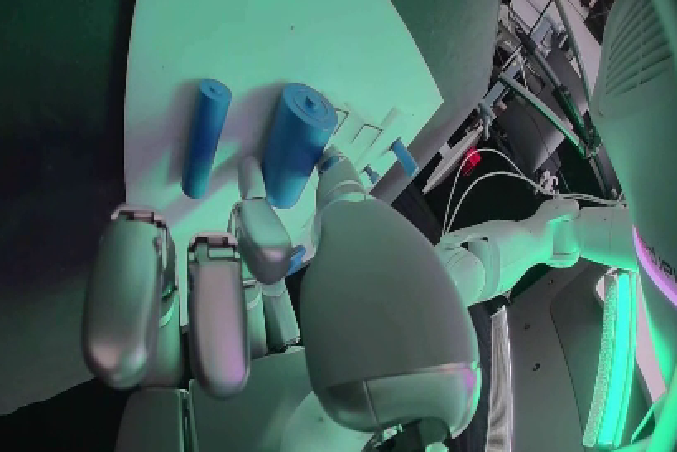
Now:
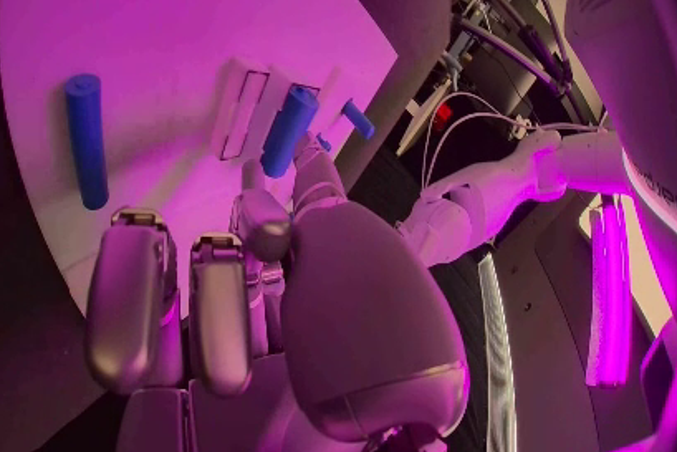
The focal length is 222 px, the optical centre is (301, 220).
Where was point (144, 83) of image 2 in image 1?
[255, 96]
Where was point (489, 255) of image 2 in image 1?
[503, 309]
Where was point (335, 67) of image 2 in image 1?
[393, 110]
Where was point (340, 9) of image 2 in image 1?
[407, 63]
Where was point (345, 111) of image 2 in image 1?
[392, 147]
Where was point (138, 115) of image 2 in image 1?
[242, 121]
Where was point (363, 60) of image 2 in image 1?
[415, 106]
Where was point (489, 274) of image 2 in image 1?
[501, 327]
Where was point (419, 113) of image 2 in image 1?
[449, 155]
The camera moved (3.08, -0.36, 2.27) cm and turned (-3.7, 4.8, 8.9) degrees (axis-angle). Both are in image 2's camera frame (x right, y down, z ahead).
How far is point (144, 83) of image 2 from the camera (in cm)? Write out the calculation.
Same point in image 1: (255, 96)
Lens distortion: too large to triangulate
Depth by eye ≈ 8.0 cm
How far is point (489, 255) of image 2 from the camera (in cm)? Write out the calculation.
Same point in image 1: (503, 309)
Lens distortion: too large to triangulate
Depth by eye ≈ 238.7 cm
